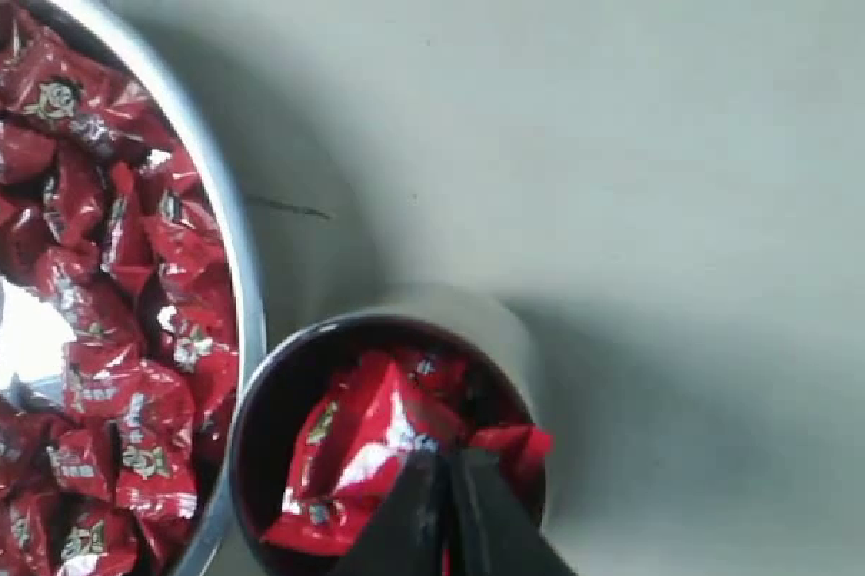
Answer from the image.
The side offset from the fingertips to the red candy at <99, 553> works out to 10.4 centimeters to the left.
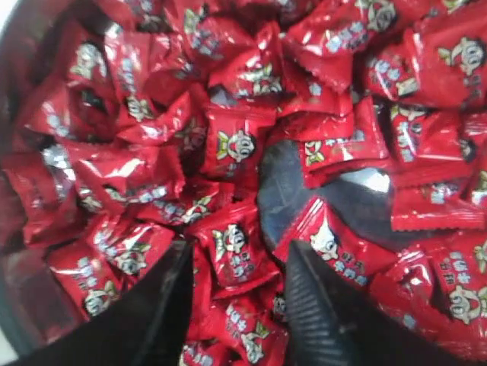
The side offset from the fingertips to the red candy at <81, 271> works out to 6.8 centimeters to the left.
